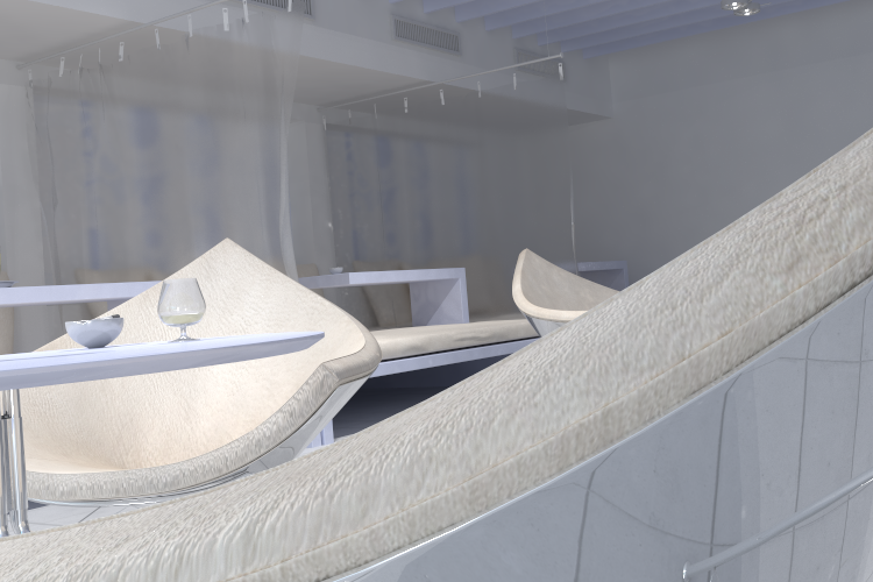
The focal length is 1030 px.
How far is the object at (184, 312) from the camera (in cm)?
152.0
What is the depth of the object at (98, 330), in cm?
156.5
